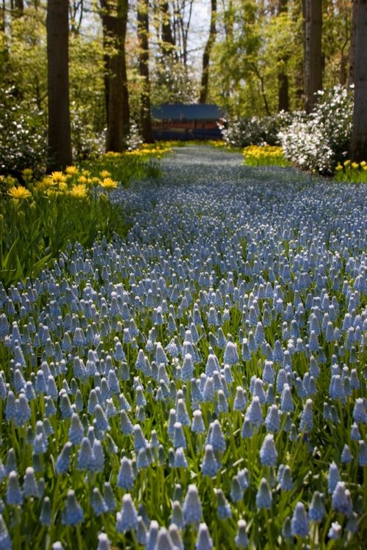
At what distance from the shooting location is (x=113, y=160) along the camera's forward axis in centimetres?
1102

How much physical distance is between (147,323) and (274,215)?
2864 mm

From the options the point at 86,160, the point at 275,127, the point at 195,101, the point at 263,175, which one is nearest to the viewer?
the point at 263,175

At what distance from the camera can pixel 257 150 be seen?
15.8 metres

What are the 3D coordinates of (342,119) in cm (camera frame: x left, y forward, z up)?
(-308, 1012, 301)

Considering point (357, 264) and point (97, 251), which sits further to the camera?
point (97, 251)

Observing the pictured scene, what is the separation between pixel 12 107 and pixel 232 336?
26.9ft

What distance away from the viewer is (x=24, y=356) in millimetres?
2213

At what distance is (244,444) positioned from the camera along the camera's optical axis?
1562mm

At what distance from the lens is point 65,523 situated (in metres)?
1.17

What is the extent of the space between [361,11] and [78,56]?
9.70m

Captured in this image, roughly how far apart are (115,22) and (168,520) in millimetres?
15478

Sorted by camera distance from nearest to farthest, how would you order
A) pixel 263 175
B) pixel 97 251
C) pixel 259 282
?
pixel 259 282 → pixel 97 251 → pixel 263 175

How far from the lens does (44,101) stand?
15539mm

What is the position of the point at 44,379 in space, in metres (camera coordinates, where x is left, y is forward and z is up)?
(0.45, 1.68, -0.34)

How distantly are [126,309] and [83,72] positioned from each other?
48.4 ft

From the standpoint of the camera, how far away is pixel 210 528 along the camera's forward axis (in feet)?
4.20

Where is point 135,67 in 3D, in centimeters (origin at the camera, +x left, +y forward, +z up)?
(243, 2642, 1050)

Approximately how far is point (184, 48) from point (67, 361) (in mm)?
50907

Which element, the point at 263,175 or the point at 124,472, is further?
the point at 263,175

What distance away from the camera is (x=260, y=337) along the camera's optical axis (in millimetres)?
1997

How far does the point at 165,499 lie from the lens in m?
1.37

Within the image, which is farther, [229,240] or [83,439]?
[229,240]
